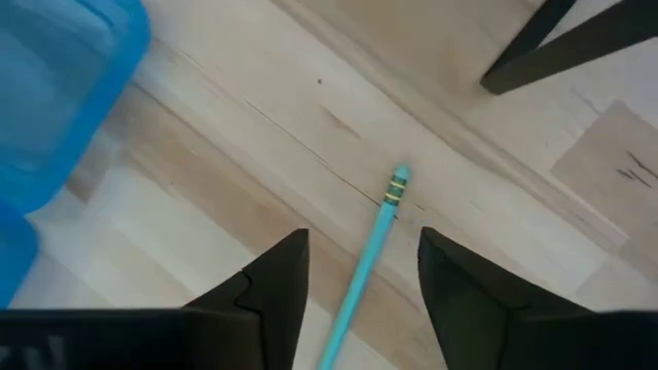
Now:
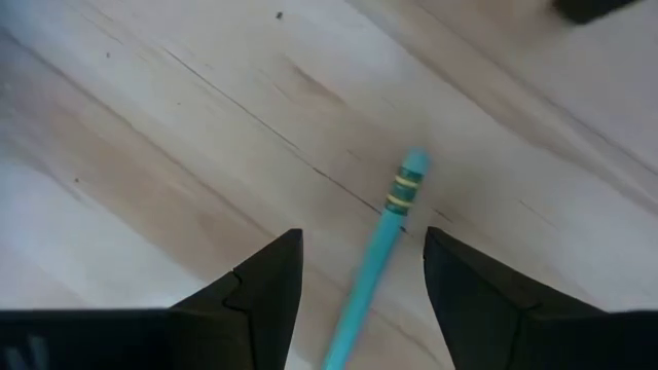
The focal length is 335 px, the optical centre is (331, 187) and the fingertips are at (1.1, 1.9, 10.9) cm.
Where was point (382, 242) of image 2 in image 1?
[381, 226]
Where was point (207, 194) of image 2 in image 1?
[263, 191]
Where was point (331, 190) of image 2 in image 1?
[348, 190]
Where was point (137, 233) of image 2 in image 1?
[211, 220]
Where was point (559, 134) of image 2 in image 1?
[490, 158]
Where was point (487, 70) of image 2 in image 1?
[445, 118]
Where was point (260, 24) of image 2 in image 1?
[307, 85]
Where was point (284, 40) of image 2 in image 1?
[321, 96]
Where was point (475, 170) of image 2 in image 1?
[440, 178]
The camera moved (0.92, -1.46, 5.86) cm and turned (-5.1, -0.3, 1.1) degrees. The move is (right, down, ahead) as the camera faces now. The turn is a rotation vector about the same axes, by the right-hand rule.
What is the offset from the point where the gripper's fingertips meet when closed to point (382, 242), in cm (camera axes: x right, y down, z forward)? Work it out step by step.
In image 1: (381, 226)
Lens distortion: small
Corrected for the turn = (381, 226) rotated by (5.1, 0.3, -1.1) degrees = (383, 195)
Parallax in y = 195 - 242 = -47 px
Pixels from centre = 195 - 187 = 8 px
Depth = (focal length × move down - pixels from centre × move ahead) / parallax = (335 × (-1.46) - 8 × 5.86) / (-47) = (-489.1 - 46.88) / (-47) = -535.98 / (-47) = 11.4 cm
Right of the camera = (x - centre x) × depth / focal length = (382 - 331) × 11.4 / 335 = 1.7 cm
Down from the camera = (y - centre y) × depth / focal length = (242 - 187) × 11.4 / 335 = 1.9 cm
Offset = (right, down, depth) - fingertips = (1.7, 1.9, 11.4) - (1.1, 1.9, 10.9) = (0.6, 0.0, 0.5) cm
Between the fingers? yes
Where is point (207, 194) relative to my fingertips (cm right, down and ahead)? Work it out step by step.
In image 1: (263, 191)
Lens distortion: small
Corrected for the turn = (263, 191) rotated by (5.1, 0.3, -1.1) degrees = (264, 162)
Parallax in x = 264 - 207 = 57 px
Pixels from centre = 264 - 331 = -67 px
Depth = (focal length × move right - pixels from centre × move ahead) / parallax = (335 × 0.92 - (-67) × 5.86) / 57 = (308.2 - (-392.62)) / 57 = 700.82 / 57 = 12.3 cm
Right of the camera = (x - centre x) × depth / focal length = (207 - 331) × 12.3 / 335 = -4.6 cm
Down from the camera = (y - centre y) × depth / focal length = (194 - 187) × 12.3 / 335 = 0.3 cm
Offset = (right, down, depth) - fingertips = (-4.6, 0.3, 12.3) - (1.1, 1.9, 10.9) = (-5.7, -1.6, 1.4) cm
Between the fingers? no
